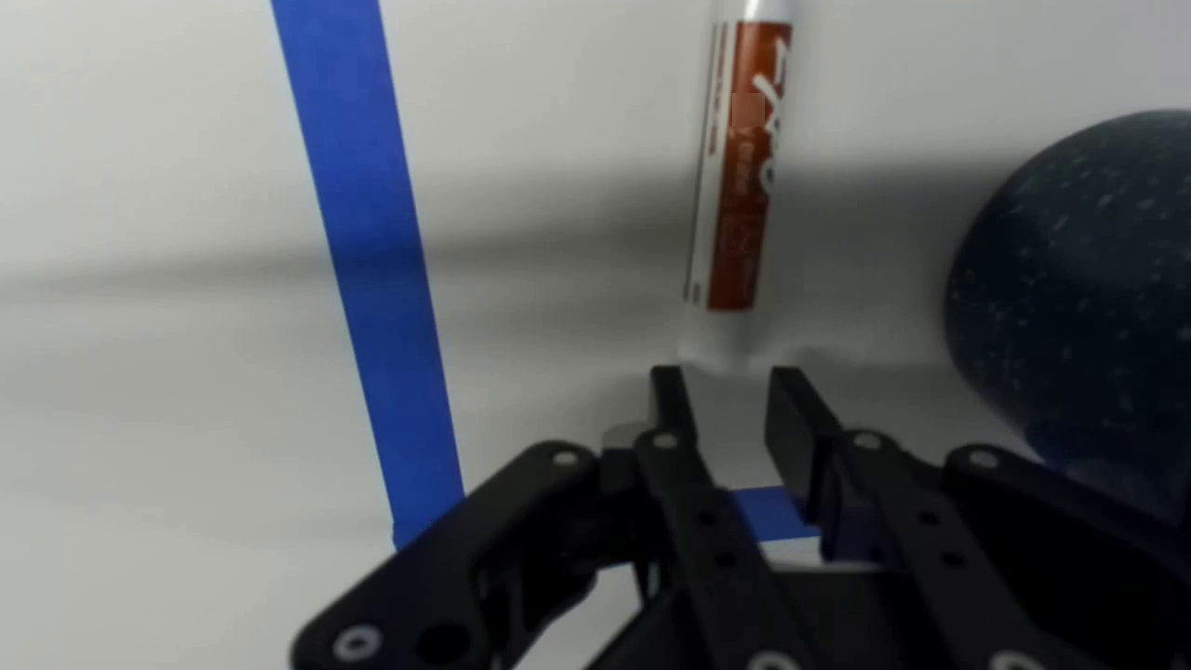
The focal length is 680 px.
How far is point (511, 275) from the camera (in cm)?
18.5
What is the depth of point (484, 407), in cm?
20.3
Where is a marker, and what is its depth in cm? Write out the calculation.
Pixel: (726, 229)
Edges: (698, 178), (774, 187)
Size in pixels = sqrt((774 - 698)^2 + (187 - 178)^2) = 77 px
Real size: about 1.9 cm
Distance from the camera = focal length * real size / size in pixels = 680 * 1.9 / 77 = 16.8 cm
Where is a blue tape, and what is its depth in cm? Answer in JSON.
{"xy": [332, 31], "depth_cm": 15.6}
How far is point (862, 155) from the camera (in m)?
0.178
